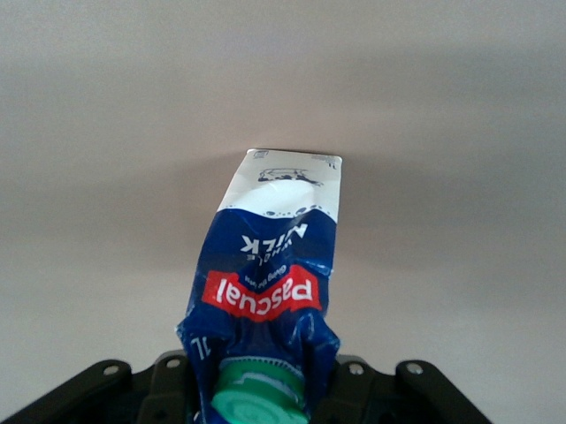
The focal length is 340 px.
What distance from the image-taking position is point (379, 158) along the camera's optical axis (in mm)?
272

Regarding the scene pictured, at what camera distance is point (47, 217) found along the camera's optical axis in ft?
1.009

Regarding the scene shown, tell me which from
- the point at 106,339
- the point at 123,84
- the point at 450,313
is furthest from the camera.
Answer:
the point at 106,339

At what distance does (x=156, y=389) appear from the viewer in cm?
10.1

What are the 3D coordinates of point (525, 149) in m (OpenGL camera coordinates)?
(0.188, 0.050, -0.265)

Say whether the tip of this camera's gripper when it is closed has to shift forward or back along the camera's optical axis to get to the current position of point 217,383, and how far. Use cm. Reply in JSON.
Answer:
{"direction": "back", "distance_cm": 4.8}

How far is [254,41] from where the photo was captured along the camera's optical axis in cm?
23.2

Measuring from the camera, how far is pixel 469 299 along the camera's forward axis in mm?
345

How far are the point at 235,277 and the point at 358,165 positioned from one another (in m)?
0.172

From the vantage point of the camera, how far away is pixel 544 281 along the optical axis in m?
0.330

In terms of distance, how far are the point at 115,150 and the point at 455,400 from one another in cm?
27.7

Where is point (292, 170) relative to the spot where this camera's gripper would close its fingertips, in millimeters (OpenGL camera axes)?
(15, 87, -60)

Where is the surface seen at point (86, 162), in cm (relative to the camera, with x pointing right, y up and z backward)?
(-16.4, 4.2, -27.9)

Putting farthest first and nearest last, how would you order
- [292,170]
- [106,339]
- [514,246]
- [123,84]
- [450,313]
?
[106,339], [450,313], [514,246], [123,84], [292,170]

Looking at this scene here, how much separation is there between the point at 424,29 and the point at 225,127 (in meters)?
0.154

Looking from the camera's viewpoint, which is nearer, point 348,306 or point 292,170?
point 292,170

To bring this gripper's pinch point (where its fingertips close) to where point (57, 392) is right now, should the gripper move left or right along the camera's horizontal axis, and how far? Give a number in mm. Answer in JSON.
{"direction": "left", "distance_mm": 57}

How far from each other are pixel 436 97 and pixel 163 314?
1.084ft

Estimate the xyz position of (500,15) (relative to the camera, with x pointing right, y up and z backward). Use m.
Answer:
(0.140, 0.129, -0.221)

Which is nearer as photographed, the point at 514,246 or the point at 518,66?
the point at 518,66

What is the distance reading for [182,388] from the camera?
104mm

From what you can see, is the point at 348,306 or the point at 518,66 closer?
the point at 518,66

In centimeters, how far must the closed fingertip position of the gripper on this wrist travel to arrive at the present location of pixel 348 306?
20.7

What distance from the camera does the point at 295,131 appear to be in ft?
0.861

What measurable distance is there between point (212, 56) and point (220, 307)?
0.184 m

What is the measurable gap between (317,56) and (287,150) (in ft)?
0.235

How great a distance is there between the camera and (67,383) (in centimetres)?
10.5
